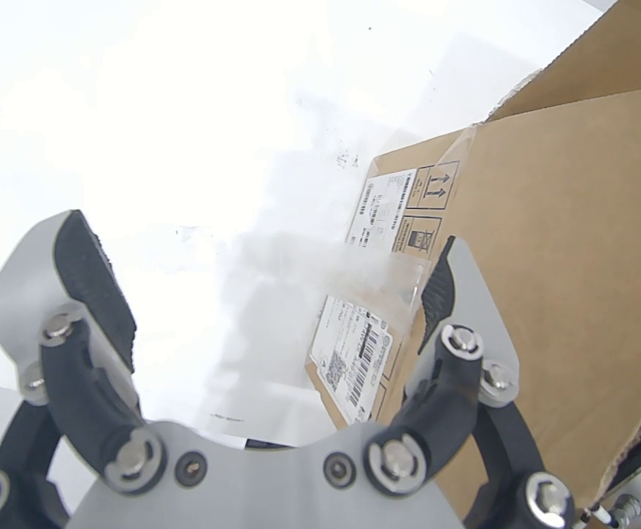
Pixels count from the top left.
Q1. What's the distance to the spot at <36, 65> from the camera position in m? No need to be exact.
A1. 0.26 m

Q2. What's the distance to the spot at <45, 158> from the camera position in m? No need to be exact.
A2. 0.28 m

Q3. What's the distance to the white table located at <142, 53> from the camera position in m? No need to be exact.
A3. 0.29 m

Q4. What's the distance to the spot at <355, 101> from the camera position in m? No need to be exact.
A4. 0.35 m

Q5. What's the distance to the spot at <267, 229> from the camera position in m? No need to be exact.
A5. 0.35 m

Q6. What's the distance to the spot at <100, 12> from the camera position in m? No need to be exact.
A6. 0.27 m

